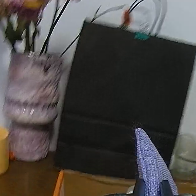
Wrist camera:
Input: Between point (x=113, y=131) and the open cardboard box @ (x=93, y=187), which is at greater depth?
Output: point (x=113, y=131)
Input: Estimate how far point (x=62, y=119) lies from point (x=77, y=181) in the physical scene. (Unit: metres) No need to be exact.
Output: 0.16 metres
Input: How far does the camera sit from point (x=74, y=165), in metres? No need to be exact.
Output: 0.48 metres
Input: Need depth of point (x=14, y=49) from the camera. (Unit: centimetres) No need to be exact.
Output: 47 centimetres
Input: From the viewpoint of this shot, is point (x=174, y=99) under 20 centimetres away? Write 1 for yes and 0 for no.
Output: 0
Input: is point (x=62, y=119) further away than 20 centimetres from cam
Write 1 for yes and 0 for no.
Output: 1
